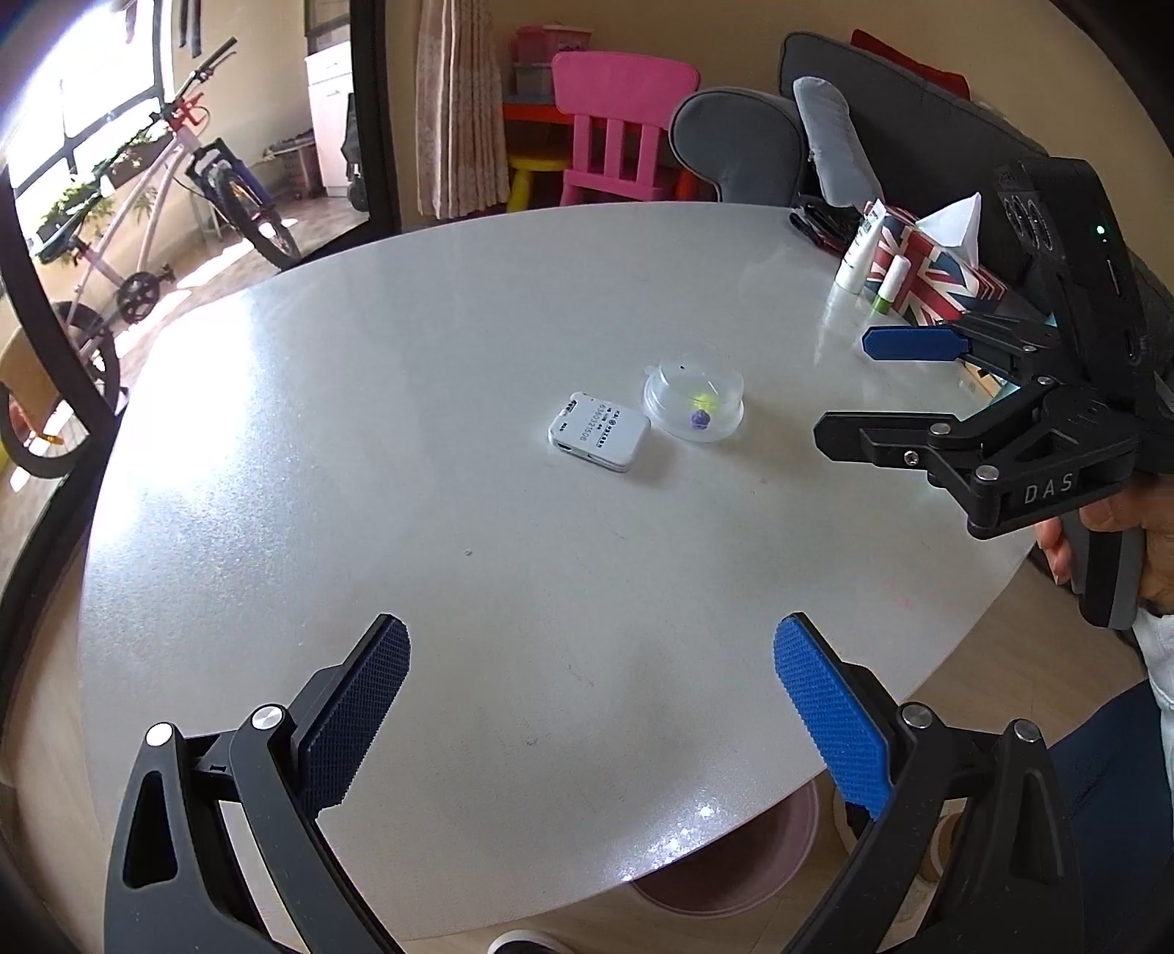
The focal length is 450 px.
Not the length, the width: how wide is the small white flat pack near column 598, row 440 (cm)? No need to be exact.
5 centimetres.
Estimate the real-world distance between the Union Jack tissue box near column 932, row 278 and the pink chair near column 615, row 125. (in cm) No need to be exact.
91 centimetres.
